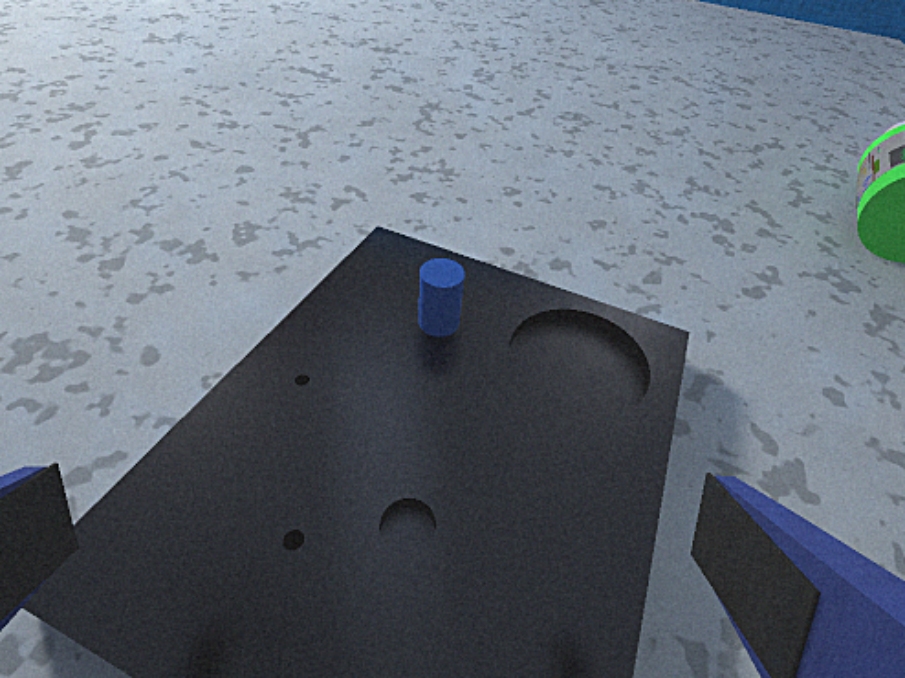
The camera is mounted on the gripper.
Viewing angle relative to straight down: 43 degrees
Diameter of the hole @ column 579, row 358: 4.9 cm
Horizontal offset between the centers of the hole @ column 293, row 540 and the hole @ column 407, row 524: 2.8 cm
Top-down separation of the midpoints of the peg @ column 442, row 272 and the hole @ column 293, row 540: 8.5 cm
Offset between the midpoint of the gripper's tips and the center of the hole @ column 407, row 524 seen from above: 1.6 cm
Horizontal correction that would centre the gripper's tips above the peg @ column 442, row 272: 8.9 cm
